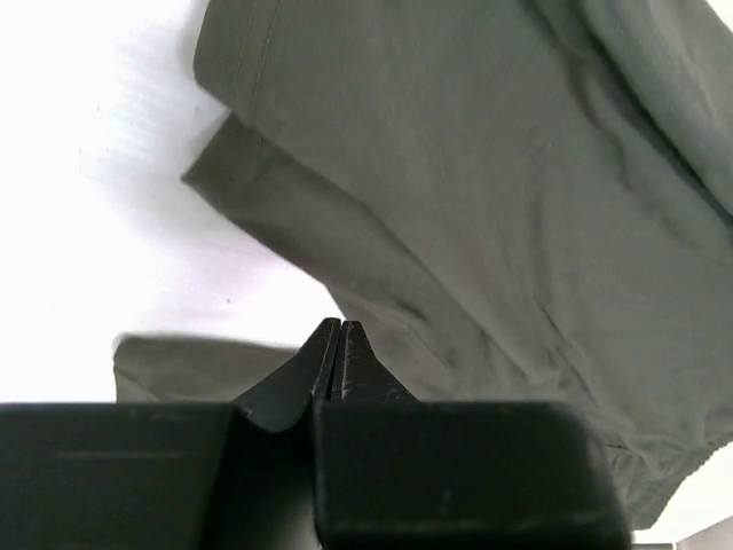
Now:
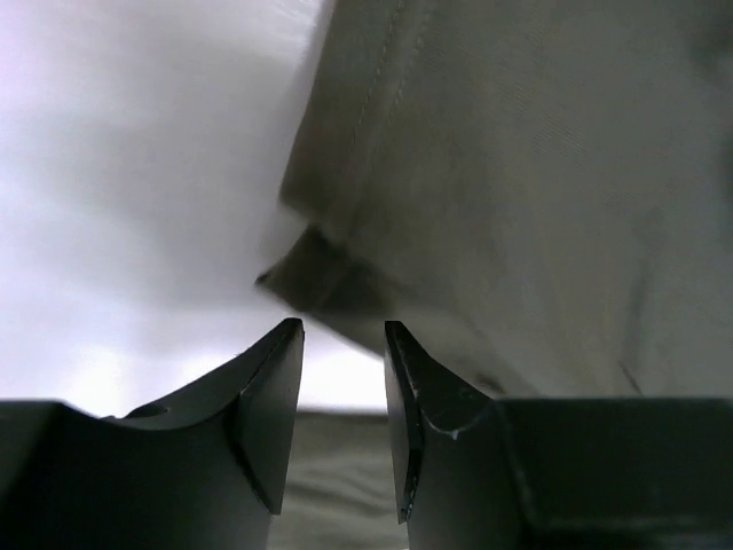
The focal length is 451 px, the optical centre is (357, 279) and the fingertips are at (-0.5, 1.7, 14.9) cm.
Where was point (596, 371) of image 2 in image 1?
[500, 285]
